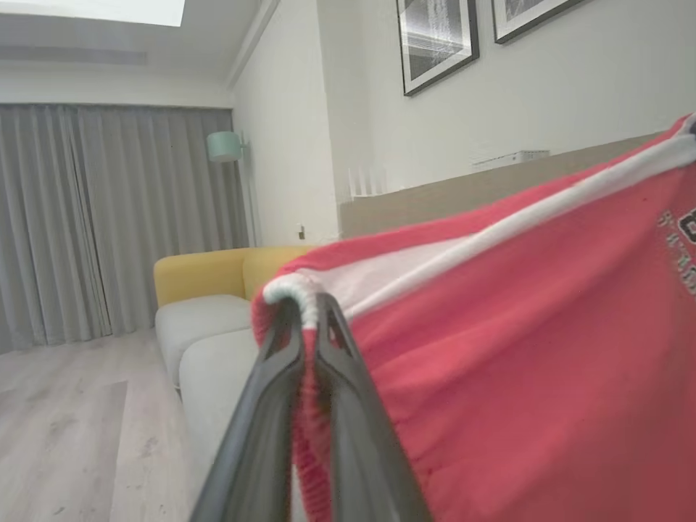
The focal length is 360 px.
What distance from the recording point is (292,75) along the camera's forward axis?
7.455ft

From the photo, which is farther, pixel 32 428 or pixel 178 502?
pixel 32 428

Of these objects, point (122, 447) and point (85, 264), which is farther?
point (85, 264)

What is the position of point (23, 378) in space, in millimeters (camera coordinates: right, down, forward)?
(-2083, 757, 1987)

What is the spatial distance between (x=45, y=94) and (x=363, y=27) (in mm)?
2742

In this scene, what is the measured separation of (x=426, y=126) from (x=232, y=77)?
240.2 cm

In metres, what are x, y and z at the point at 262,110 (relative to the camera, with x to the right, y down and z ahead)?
(-0.683, -1.205, 2.836)

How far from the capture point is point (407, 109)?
1.88 metres

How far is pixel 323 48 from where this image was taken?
1935mm

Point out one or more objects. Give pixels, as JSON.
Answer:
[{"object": "red knit garment", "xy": [531, 362]}]

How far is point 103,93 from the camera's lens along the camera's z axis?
2.97 meters

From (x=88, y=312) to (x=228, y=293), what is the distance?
1419 millimetres

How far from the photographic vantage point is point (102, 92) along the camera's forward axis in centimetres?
296.8

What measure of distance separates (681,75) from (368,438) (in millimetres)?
1404

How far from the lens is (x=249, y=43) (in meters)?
2.78

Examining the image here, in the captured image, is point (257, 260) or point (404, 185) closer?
point (404, 185)

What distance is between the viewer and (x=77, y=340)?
2837 millimetres

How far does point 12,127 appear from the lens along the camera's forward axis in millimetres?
2630
